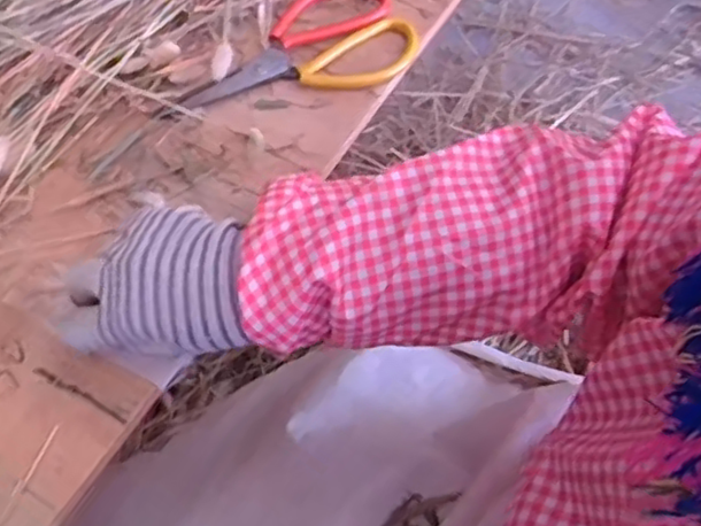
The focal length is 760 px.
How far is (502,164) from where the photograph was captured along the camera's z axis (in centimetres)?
41.4

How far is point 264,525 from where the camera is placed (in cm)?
48.7

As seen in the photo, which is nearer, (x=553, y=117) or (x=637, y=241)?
(x=637, y=241)

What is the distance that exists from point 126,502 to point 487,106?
0.878 meters

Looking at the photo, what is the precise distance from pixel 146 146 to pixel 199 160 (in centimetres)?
3.8

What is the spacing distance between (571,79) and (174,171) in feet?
3.155

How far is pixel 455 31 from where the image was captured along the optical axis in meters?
1.339

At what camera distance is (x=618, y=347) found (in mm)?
343

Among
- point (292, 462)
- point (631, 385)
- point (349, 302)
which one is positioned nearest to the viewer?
point (631, 385)

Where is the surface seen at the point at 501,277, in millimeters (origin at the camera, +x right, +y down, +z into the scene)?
(79, 7, 396)

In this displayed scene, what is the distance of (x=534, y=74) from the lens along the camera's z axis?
1.275 meters

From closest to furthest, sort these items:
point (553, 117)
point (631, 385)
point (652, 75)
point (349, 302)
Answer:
point (631, 385)
point (349, 302)
point (553, 117)
point (652, 75)

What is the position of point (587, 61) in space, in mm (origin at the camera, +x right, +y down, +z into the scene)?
(421, -358, 1347)

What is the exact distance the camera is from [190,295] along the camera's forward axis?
390 millimetres

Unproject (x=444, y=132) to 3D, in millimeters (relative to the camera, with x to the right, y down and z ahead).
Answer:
(138, -192, 1115)

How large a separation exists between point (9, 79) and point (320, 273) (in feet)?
0.883

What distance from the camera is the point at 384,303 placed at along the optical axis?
0.392 meters

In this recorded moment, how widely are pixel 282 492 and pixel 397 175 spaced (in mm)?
234

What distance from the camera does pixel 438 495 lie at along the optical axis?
51.6 centimetres

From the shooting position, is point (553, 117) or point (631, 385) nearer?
point (631, 385)

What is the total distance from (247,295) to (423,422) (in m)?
0.296

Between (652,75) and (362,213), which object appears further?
(652,75)

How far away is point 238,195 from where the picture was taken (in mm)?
497
